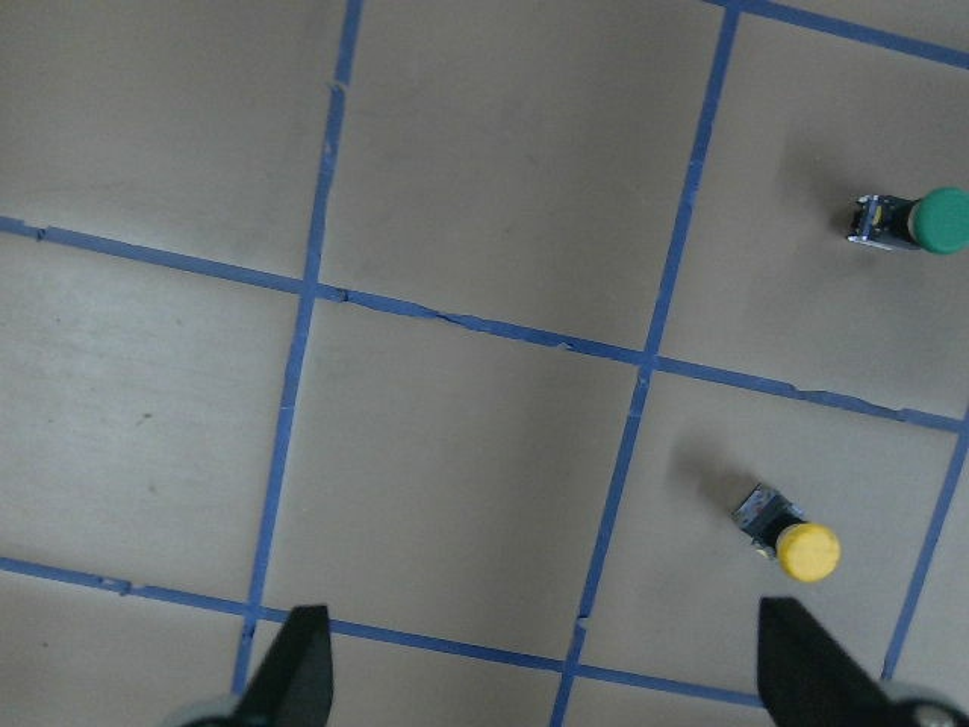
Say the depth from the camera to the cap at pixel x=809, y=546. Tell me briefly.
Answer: It's roughly 17.0 inches from the lens.
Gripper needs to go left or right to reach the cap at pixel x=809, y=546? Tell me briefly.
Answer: Right.
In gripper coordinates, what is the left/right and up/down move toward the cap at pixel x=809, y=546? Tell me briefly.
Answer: You'd move 7.2 inches right and 3.2 inches down.
